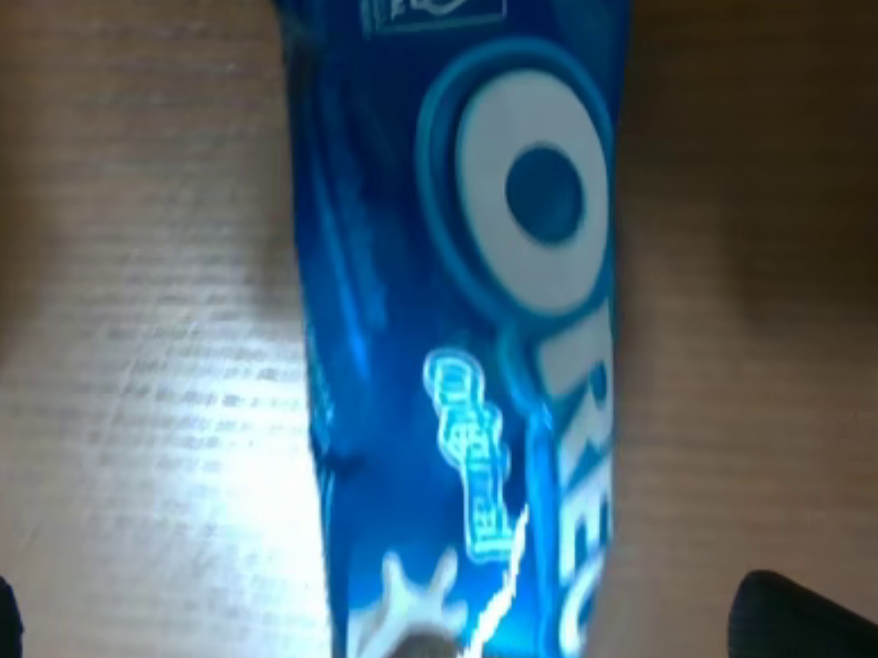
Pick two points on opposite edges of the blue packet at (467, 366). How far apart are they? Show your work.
Physical span: about 4.2 cm
Edges: (308, 366), (612, 366)
Span in pixels = 612 - 308 = 304 px
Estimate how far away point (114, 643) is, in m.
0.17
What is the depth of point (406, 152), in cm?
8.6
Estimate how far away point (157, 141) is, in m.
0.13
